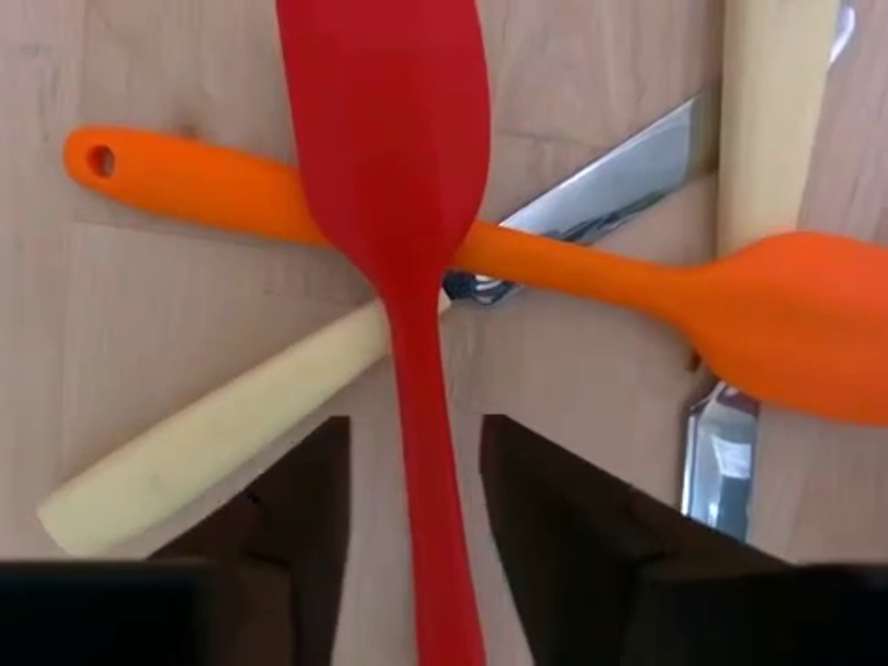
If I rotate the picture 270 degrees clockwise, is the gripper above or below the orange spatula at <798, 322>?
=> below
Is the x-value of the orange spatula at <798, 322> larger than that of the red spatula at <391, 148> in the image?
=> yes
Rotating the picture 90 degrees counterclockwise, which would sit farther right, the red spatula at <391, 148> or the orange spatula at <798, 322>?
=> the orange spatula
